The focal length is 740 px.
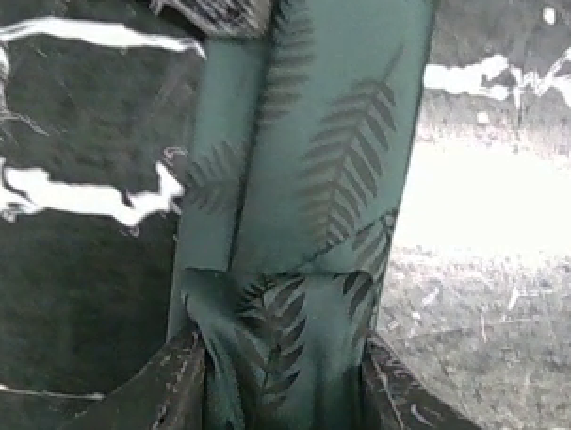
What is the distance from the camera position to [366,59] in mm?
147

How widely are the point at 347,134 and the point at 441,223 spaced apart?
0.031m

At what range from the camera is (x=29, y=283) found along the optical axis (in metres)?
0.158

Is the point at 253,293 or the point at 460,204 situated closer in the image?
the point at 253,293

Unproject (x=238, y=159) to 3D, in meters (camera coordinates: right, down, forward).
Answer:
(-0.010, -0.011, 0.151)

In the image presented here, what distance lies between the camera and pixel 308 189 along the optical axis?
14.8 cm

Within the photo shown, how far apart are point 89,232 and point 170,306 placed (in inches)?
0.93

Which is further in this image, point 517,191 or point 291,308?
point 517,191

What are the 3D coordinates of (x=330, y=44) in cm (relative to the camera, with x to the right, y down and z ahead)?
(0.9, -3.4, 14.7)

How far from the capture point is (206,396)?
3.99 inches

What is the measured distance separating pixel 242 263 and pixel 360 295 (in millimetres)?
27

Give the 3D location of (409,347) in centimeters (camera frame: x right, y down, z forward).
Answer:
(2.7, 2.9, 15.9)

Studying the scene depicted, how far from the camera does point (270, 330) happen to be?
0.420 ft

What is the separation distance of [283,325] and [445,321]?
0.048 m

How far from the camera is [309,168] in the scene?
14.8 centimetres

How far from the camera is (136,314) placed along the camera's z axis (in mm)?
158

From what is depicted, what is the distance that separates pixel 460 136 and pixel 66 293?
92mm

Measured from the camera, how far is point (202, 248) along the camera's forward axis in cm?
15.2

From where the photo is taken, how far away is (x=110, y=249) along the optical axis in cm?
15.8

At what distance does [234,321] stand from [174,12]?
7.0cm

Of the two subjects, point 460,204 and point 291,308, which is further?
point 460,204
